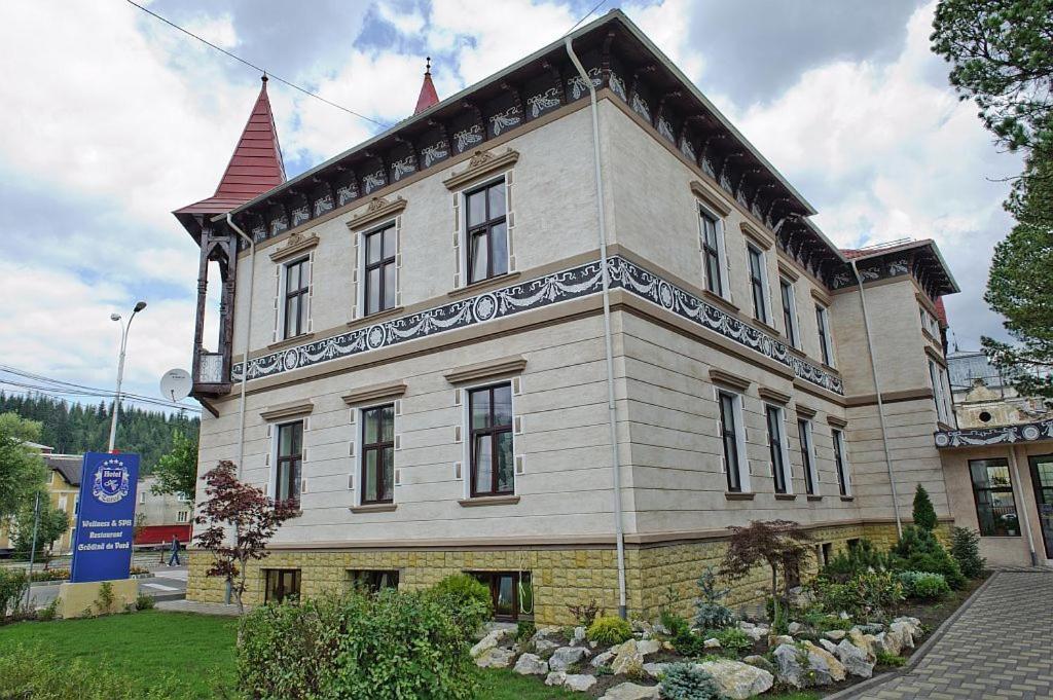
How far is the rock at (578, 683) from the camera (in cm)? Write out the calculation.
Opposite edges: (564, 681), (596, 683)
Actual span ≈ 36.9 cm
Span in the image = √((596 − 564)² + (683 − 681)²) = 32 px
Focal length ≈ 690 px
Depth = focal length × actual span ÷ span in the image = 690 × 36.9 ÷ 32 = 795.7 cm
